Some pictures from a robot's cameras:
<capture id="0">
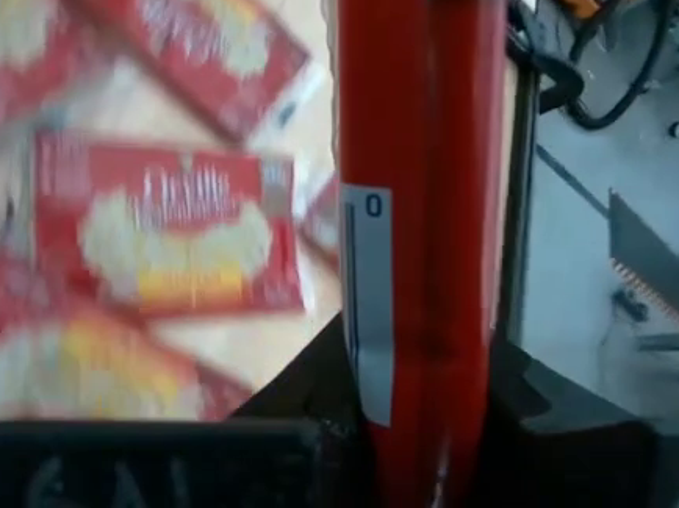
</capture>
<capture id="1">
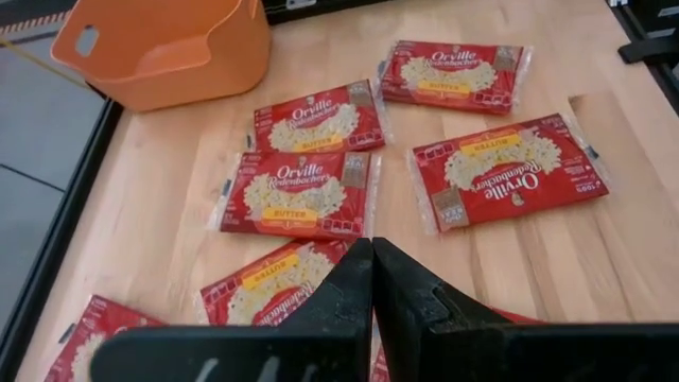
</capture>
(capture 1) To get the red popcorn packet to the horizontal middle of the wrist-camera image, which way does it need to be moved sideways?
left

